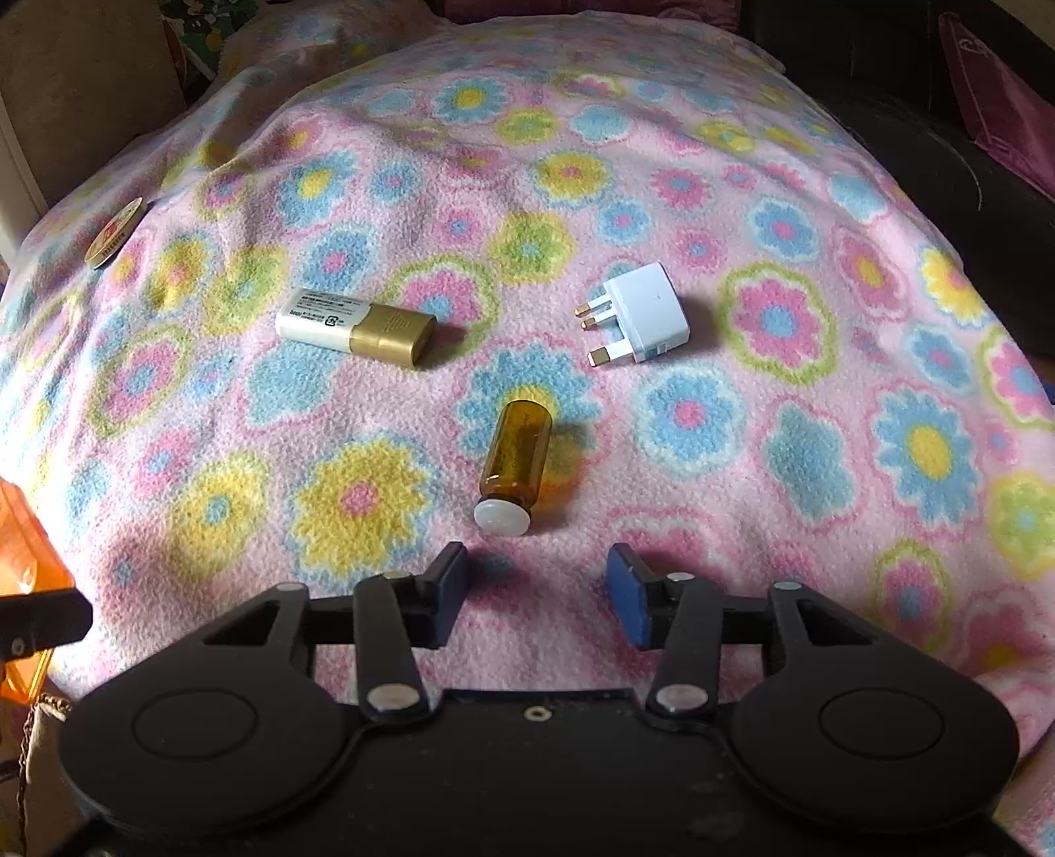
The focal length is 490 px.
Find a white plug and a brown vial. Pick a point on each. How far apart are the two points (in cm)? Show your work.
White plug: at (639, 298), depth ≈ 20.4 cm
Brown vial: at (511, 477), depth ≈ 16.6 cm
Gap in the image plane ≈ 9.0 cm
Depth gap = 20.4 − 16.6 = 3.8 cm
Straight-line distance = √(gap in the image plane² + depth gap²) = √(9.0² + 3.8²) = 9.8 cm
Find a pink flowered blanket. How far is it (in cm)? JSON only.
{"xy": [848, 430], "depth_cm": 19.1}
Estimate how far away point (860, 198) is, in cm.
26.3
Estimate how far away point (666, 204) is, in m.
0.266
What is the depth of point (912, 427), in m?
0.183
